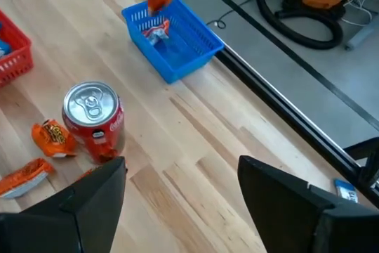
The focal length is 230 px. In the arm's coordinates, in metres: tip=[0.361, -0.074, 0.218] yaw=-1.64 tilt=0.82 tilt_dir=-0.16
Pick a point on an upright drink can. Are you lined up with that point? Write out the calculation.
Upright drink can: at (93, 121)
Where the gripper would land if lowered straight down: (155, 213)
Offset right in the picture ≈ -0.071 m
Offset up in the picture ≈ 0.073 m
Picture right, in the arm's axes = (cos(yaw), sin(yaw)) = (cos(-1.64), sin(-1.64)) = (-0.069, -0.998)
Picture up, in the arm's axes = (-sin(yaw), cos(yaw)) = (0.998, -0.069)
Move = offset right × picture right + offset up × picture up = -0.071 × (-0.069, -0.998) + 0.073 × (0.998, -0.069) = (0.078, 0.066) m
New position = tip + move = (0.361, -0.074) + (0.078, 0.066) = (0.439, -0.008) m
Distance to move = √(0.078² + 0.066²) = 0.102 m
Lined up (within 0.02 m)? 0.102 ≥ 0.02, so no
